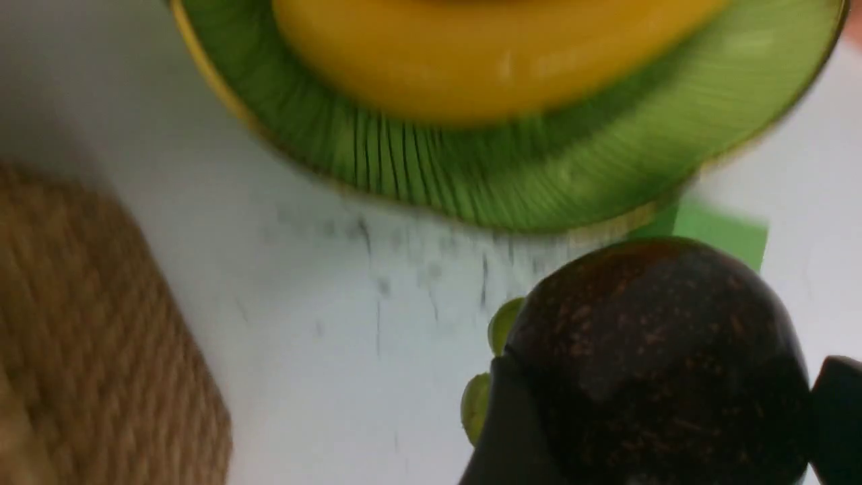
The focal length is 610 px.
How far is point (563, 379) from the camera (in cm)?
10.4
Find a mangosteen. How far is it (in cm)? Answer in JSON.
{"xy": [653, 351], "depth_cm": 10.1}
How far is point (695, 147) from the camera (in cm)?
21.7
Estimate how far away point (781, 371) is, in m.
0.106
